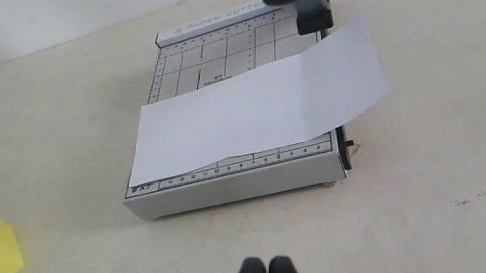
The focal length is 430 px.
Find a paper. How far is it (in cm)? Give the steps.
Pixel: (287, 101)
Edge pixels: (133, 161), (378, 61)
Span in the image = sqrt((378 - 133)^2 + (161 - 61)^2) = 265 px
Real span ≈ 21.5 cm
Distance = focal length * real span / span in the image = 430 * 21.5 / 265 = 34.9 cm
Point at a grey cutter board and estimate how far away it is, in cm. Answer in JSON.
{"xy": [196, 62], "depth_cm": 43.2}
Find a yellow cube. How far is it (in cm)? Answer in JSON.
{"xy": [8, 262], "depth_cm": 39.5}
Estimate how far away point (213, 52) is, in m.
0.432
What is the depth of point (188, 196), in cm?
34.1
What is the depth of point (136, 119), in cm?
47.2
